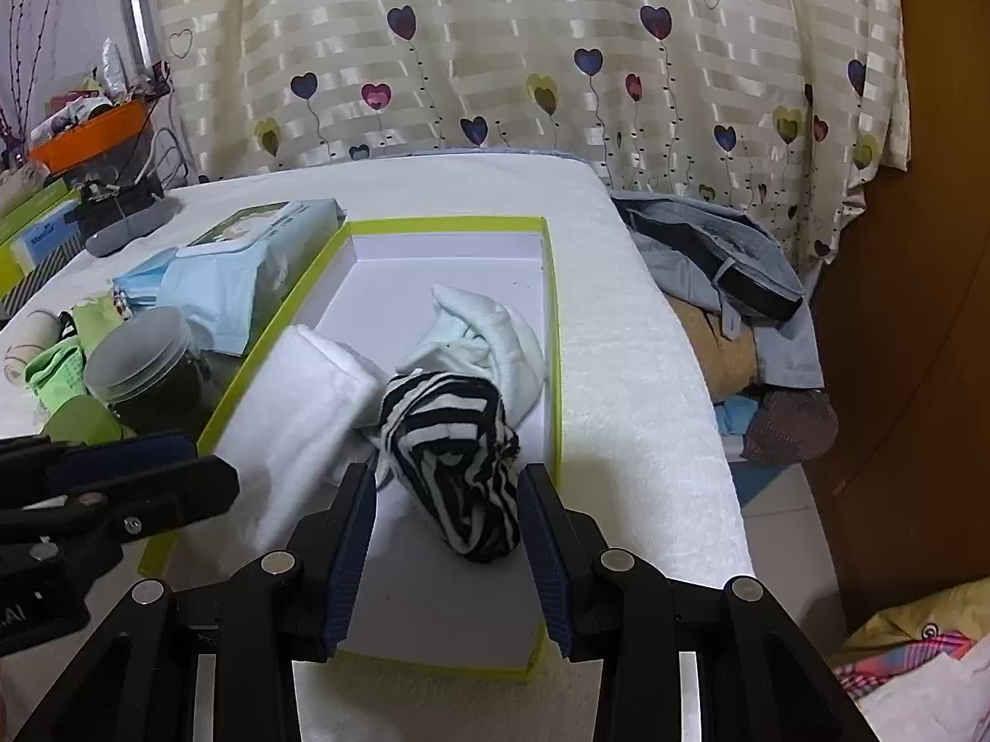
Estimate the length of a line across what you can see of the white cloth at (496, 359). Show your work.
Physical size ≈ 5.6 cm
Edge pixels: (430, 329), (544, 382)
Size in pixels = √((544 - 430)² + (382 - 329)²) = 126 px
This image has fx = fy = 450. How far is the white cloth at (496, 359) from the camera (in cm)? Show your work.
Distance = focal length × physical size / size in pixels = 450 × 5.6 / 126 = 20.0 cm
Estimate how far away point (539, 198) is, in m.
0.411
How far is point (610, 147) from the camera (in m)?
0.659
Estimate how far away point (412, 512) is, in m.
0.180
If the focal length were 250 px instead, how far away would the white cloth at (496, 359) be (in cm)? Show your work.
Distance = focal length × physical size / size in pixels = 250 × 5.6 / 126 = 11.1 cm
